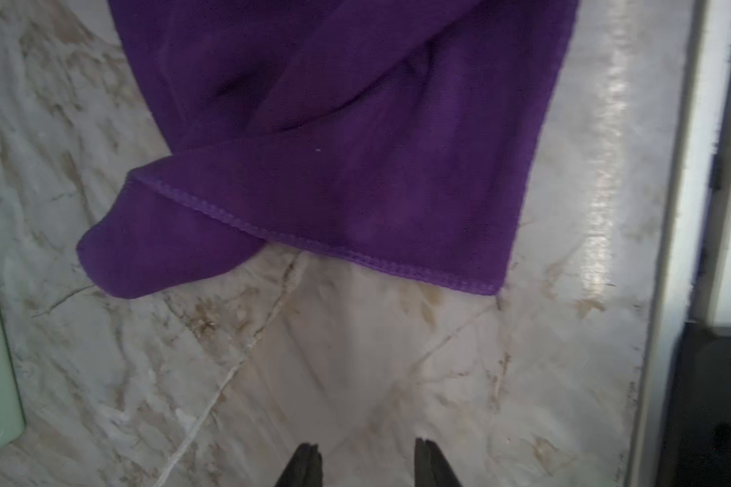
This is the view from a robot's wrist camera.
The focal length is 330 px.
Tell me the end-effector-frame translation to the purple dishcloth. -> 0.010 m left; 0.087 m up; 0.104 m forward
